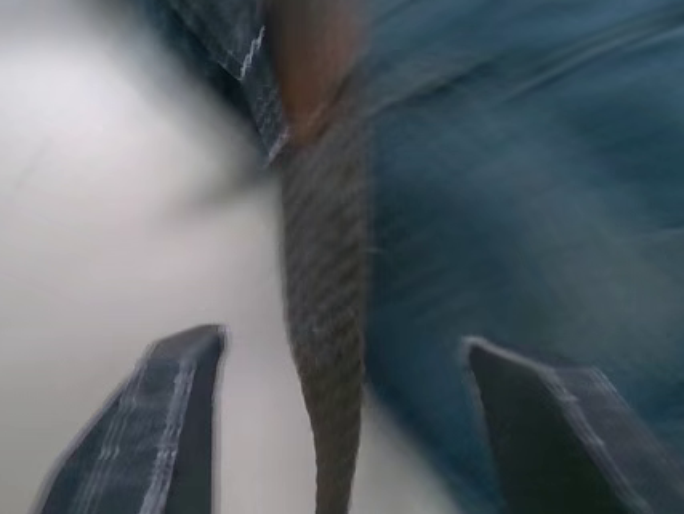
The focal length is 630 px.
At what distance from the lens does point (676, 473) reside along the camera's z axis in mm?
65

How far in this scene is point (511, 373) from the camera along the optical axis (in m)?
0.09

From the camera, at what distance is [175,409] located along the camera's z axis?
70mm

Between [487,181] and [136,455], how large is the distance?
0.598 feet

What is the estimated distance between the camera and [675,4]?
0.30 metres

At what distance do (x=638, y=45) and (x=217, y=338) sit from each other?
263 mm

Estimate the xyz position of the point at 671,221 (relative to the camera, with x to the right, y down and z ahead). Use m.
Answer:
(0.120, -0.013, 0.234)

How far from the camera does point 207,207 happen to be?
0.23 m

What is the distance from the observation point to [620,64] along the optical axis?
10.70 inches

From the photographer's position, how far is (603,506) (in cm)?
6.4

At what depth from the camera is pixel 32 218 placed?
0.22 metres

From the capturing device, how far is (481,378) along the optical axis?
99mm

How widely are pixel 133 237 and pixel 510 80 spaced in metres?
0.15

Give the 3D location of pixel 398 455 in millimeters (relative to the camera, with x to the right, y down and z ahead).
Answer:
(17, 61, 192)

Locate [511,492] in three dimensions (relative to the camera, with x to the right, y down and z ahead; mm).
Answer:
(23, 32, 85)
